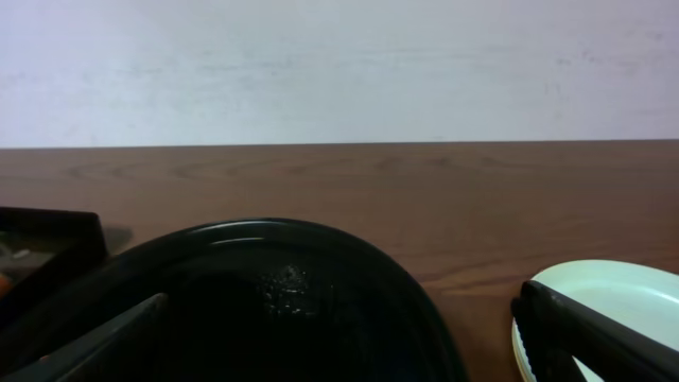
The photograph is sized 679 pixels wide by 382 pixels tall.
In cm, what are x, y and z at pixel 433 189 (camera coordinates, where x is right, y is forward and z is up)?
(14.2, 50.4, 0.0)

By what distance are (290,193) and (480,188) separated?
0.277m

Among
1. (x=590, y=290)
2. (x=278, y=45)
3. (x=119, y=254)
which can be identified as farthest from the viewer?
(x=278, y=45)

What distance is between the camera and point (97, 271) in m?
0.354

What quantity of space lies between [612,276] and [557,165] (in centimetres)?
26.1

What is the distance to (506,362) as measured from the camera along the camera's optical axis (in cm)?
26.3

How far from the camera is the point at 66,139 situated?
0.693m

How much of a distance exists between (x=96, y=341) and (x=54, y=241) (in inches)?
18.52

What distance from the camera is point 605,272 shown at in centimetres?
30.6

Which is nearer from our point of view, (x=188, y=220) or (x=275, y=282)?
(x=275, y=282)

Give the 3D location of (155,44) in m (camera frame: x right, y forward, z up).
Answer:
(-0.304, 0.574, 0.245)

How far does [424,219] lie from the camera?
43.9 centimetres

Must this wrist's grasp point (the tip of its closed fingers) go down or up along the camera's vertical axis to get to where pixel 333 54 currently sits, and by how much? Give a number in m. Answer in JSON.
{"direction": "up", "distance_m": 0.248}

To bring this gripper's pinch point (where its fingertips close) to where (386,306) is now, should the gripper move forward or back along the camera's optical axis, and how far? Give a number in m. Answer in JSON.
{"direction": "forward", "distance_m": 0.213}

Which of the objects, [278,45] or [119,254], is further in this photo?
[278,45]

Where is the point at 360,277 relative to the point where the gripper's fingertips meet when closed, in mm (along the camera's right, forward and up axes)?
(24, 245, -52)

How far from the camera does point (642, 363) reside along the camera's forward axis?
0.057m

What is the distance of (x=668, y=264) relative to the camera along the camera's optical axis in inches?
13.59

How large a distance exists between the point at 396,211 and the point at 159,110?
1.555 feet

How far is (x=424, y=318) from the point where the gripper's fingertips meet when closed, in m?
0.216

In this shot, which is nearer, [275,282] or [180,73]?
[275,282]

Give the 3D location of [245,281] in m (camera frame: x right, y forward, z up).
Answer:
(-0.091, 0.346, -0.093)

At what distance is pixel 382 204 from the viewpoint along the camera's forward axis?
47.5cm

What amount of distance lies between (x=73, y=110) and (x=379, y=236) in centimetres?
64.5

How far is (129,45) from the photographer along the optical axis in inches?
22.88

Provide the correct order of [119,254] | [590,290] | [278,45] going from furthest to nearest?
[278,45] > [119,254] > [590,290]

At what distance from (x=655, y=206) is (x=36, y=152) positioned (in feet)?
3.505
